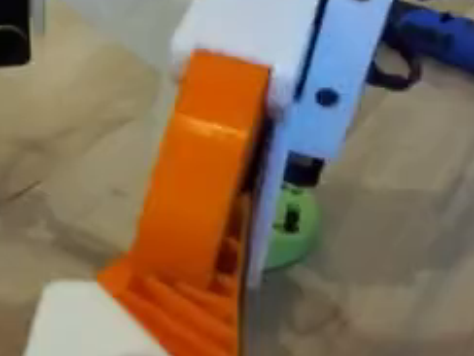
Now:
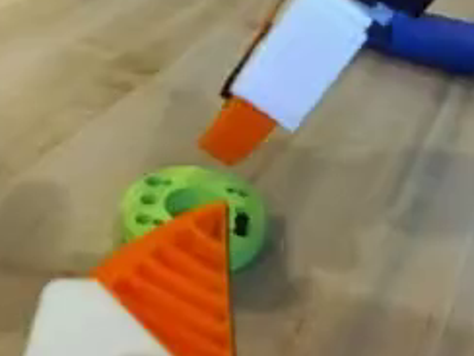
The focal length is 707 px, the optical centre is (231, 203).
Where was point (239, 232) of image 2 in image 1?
[289, 228]
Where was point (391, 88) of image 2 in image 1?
[447, 97]
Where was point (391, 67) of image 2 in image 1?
[449, 77]
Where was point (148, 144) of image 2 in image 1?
hidden
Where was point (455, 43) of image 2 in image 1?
out of view
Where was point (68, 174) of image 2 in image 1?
[124, 159]
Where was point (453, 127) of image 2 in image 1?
out of view
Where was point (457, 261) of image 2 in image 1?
out of view
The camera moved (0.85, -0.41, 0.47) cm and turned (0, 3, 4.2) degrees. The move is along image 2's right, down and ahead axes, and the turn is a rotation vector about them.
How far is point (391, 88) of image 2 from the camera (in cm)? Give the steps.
Match in image 1: (447, 97)
Lens distortion: small
Without the rotation = (447, 97) rotated by (0, -3, -4.2) degrees = (399, 85)
Disparity in x = 399 − 391 = 8 px, too small to triangulate
Depth ≈ 62.1 cm
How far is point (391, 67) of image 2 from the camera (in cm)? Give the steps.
Match in image 1: (449, 77)
Lens distortion: small
Without the rotation = (449, 77) rotated by (0, -3, -4.2) degrees = (399, 65)
Disparity in x = 399 − 391 = 8 px, too small to triangulate
Depth ≈ 65.4 cm
